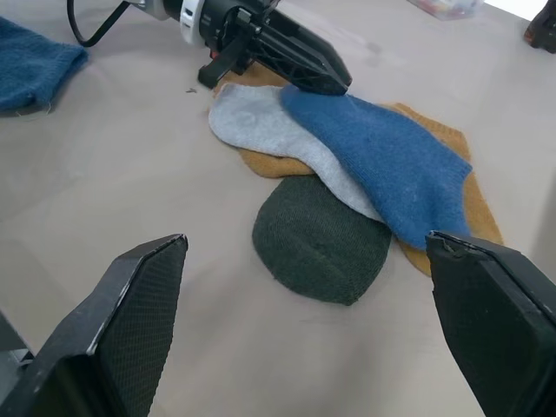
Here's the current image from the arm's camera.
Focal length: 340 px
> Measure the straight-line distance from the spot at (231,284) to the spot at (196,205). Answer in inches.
2.3 inches or so.
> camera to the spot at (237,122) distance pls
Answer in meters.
That's 0.260 meters.
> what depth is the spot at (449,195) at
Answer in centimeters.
Estimated at 22.0 centimeters.
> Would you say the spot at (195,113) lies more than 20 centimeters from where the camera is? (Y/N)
Y
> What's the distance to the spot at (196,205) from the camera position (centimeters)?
Estimated at 20.9 centimeters.
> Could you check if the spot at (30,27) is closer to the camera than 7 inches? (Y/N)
N
